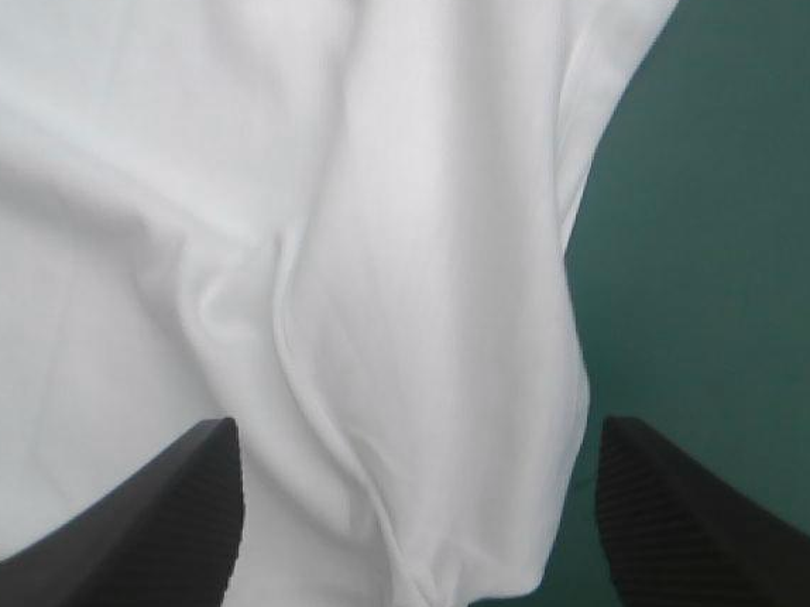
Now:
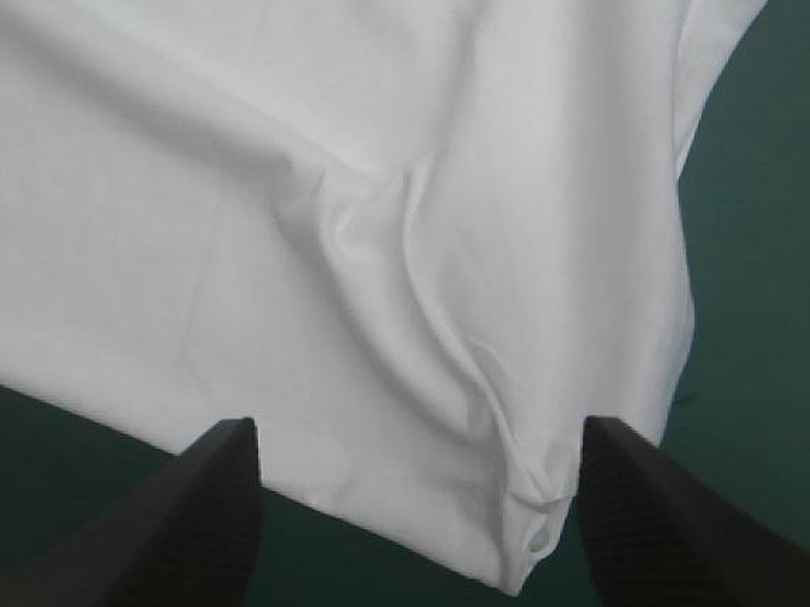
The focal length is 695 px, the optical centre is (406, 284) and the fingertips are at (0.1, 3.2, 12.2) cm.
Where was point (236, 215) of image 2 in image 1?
[90, 286]
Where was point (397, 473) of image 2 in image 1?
[277, 586]
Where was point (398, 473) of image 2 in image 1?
[278, 586]
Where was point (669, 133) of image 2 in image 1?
[552, 195]
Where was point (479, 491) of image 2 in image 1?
[365, 603]
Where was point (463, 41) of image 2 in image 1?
[335, 89]
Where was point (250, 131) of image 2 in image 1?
[105, 194]
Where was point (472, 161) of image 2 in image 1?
[345, 227]
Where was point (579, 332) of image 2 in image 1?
[466, 418]
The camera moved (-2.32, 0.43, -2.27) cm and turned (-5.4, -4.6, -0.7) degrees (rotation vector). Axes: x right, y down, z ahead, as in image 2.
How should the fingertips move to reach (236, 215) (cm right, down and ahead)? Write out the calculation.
Same point in image 1: (90, 286)
Lens distortion: small
Corrected for the turn = (90, 286) rotated by (5.4, 4.6, 0.7) degrees = (154, 218)
Shift in x = 154 - 236 = -82 px
Pixels from centre = 154 - 406 = -252 px
Depth = (focal length * move right - pixels from centre * move ahead) / shift = (695 * (-2.32) - (-252) * (-2.27)) / (-82) = (-1612.4 - 572.04) / (-82) = -2184.44 / (-82) = 26.6 cm
Right of the camera = (x - centre x) * depth / focal length = (236 - 406) * 26.6 / 695 = -6.5 cm
Down from the camera = (y - centre y) * depth / focal length = (215 - 284) * 26.6 / 695 = -2.6 cm
From the fingertips = (right, down, depth) - fingertips = (-6.5, -2.6, 26.6) - (0.1, 3.2, 12.2) = (-6.6, -5.8, 14.4) cm
Between the fingers? no
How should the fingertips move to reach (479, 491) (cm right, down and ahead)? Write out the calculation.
Same point in image 1: (365, 603)
Lens distortion: small
Corrected for the turn = (365, 603) rotated by (5.4, 4.6, 0.7) degrees = (418, 526)
Shift in x = 418 - 479 = -61 px
Pixels from centre = 418 - 406 = 12 px
Depth = (focal length * move right - pixels from centre * move ahead) / shift = (695 * (-2.32) - 12 * (-2.27)) / (-61) = (-1612.4 - (-27.24)) / (-61) = -1585.16 / (-61) = 26.0 cm
Right of the camera = (x - centre x) * depth / focal length = (479 - 406) * 26.0 / 695 = 2.7 cm
Down from the camera = (y - centre y) * depth / focal length = (491 - 284) * 26.0 / 695 = 7.7 cm
From the fingertips = (right, down, depth) - fingertips = (2.7, 7.7, 26.0) - (0.1, 3.2, 12.2) = (2.6, 4.5, 13.8) cm
Between the fingers? no
